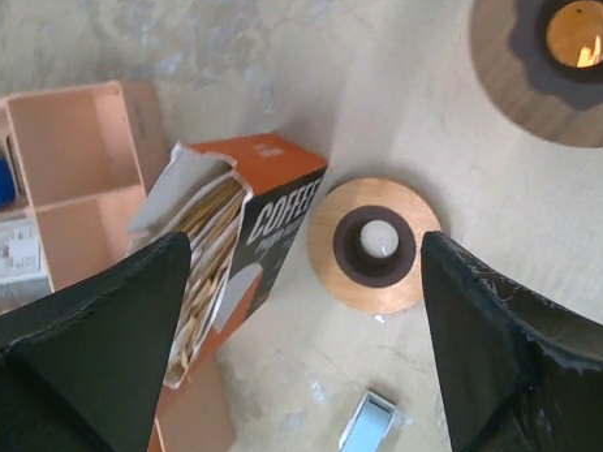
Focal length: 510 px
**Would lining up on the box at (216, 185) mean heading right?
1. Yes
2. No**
2. No

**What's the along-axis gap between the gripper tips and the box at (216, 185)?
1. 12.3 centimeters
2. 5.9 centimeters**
1. 12.3 centimeters

